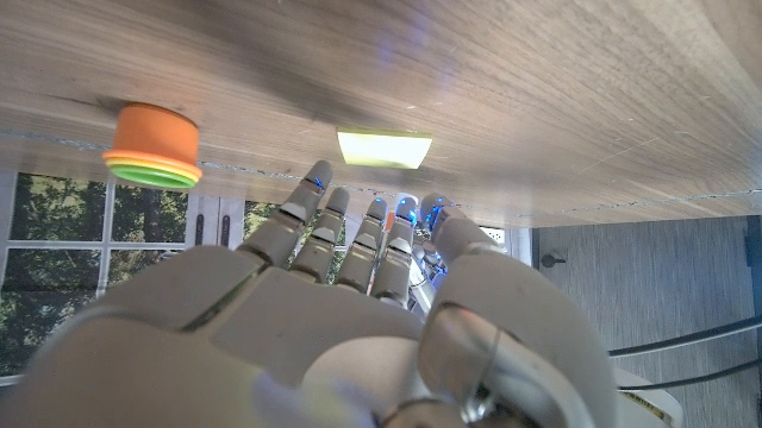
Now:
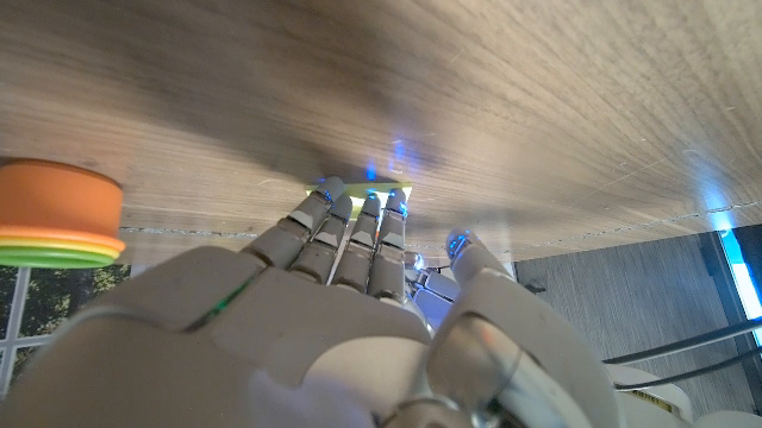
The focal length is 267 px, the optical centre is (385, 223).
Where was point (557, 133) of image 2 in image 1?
[548, 109]
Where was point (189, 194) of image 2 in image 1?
[246, 137]
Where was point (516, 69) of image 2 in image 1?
[503, 58]
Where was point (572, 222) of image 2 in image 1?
[580, 191]
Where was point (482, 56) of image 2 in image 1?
[475, 48]
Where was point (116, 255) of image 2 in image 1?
[196, 179]
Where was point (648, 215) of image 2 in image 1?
[658, 191]
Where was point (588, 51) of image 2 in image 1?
[561, 48]
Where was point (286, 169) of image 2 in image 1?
[322, 123]
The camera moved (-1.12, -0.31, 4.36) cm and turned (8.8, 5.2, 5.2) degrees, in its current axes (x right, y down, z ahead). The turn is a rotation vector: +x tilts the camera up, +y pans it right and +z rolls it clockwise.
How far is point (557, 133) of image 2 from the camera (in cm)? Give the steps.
Match in image 1: (548, 109)
Lens distortion: small, but non-square pixels can throw off triangulation
Depth ≈ 14.7 cm
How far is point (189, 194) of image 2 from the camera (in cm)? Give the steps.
Match in image 1: (246, 137)
Lens distortion: small
With the camera's turn undone = (246, 137) rotated by (-8.8, -5.2, -5.2) degrees = (213, 191)
Parallax in x = 213 - 189 = 24 px
Pixels from centre = 213 - 385 = -172 px
Depth = (focal length * move right - pixels from centre * move ahead) / parallax = (267 * (-1.12) - (-172) * 4.36) / 24 = (-299.04 - (-749.92)) / 24 = 450.88 / 24 = 18.8 cm
